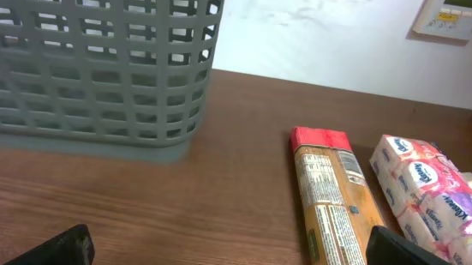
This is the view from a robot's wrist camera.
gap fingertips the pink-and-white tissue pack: 272mm
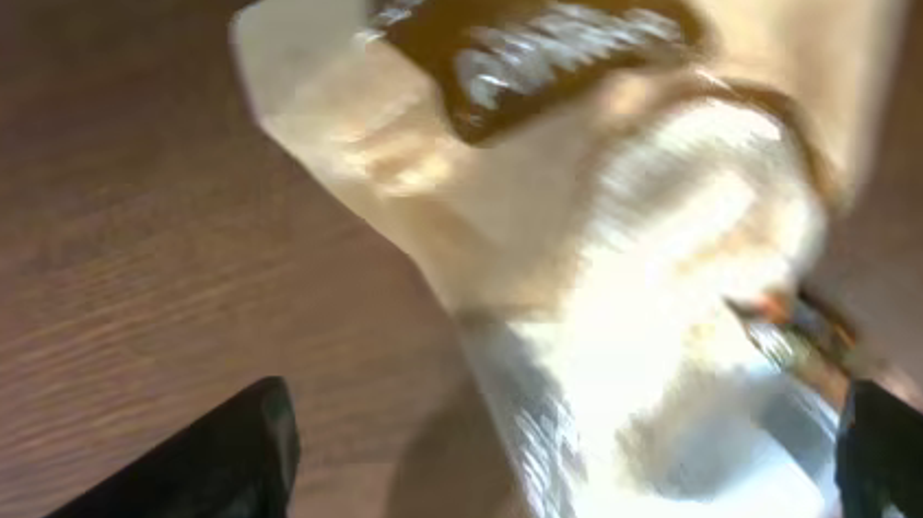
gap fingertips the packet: 90mm
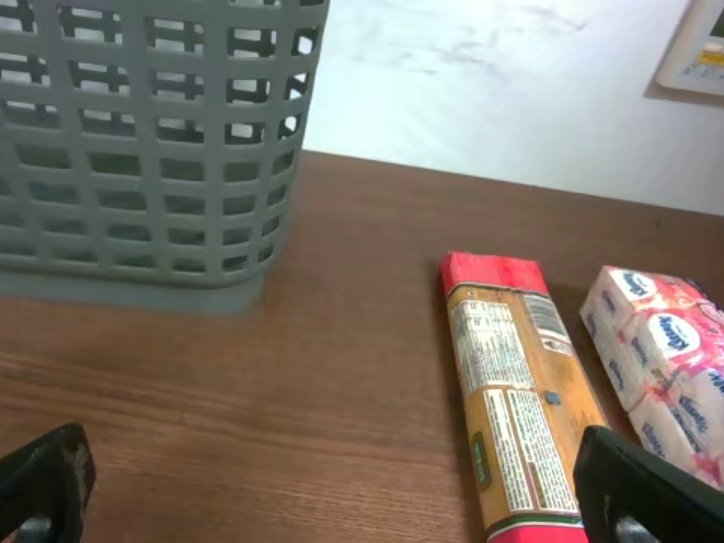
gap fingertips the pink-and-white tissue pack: 272mm
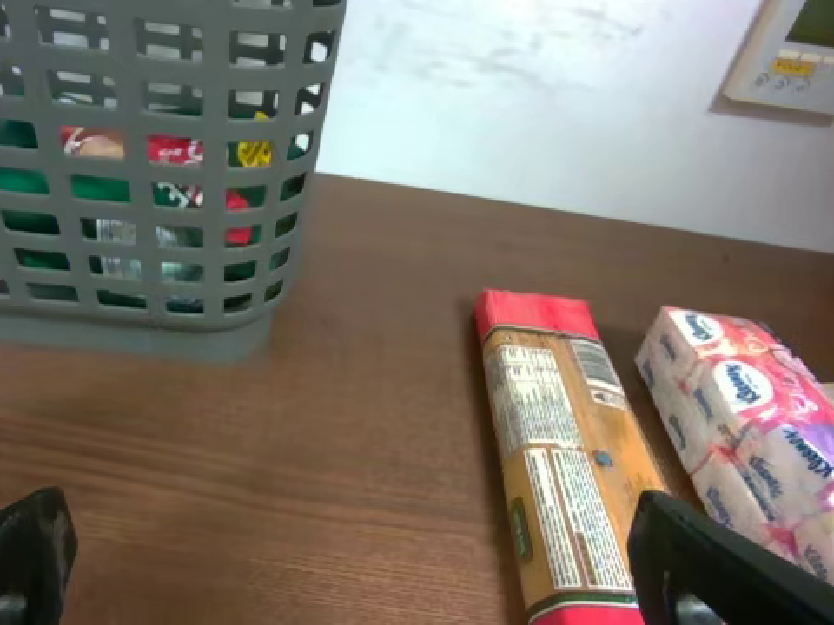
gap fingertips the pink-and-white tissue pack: 272mm
